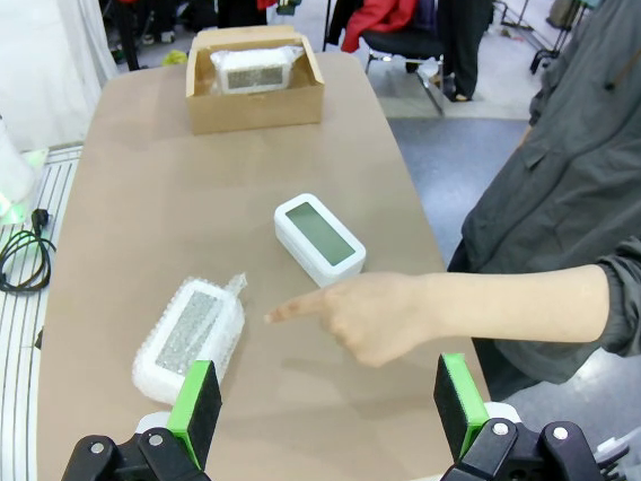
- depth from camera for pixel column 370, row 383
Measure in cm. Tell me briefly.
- Pixel column 370, row 383 is at a depth of 49 centimetres.
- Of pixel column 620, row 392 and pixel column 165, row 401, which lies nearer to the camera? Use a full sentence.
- In the comparison between pixel column 620, row 392 and pixel column 165, row 401, the closer to the camera is pixel column 165, row 401.
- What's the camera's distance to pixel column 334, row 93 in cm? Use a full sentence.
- In this image, the depth of pixel column 334, row 93 is roughly 82 centimetres.
